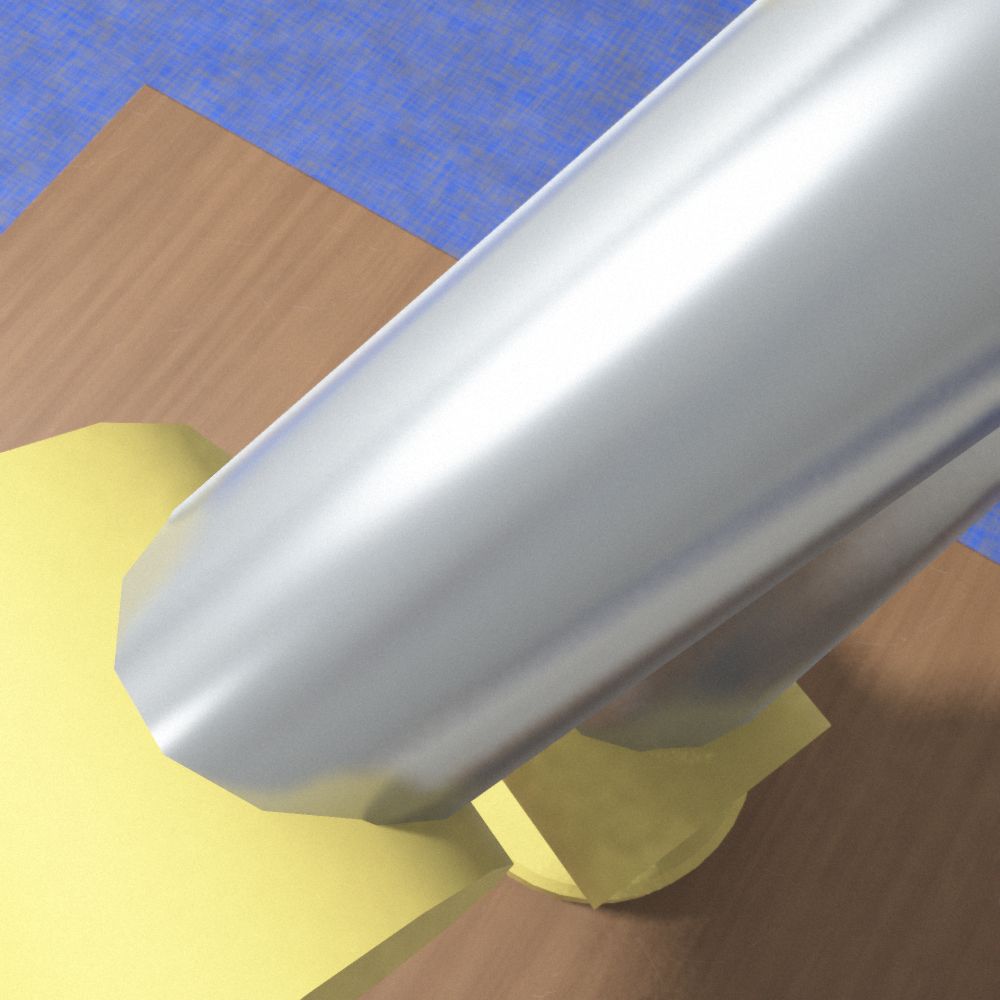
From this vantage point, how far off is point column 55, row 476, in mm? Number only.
201

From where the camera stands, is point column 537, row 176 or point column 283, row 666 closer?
point column 283, row 666

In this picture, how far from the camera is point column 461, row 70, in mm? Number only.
1394

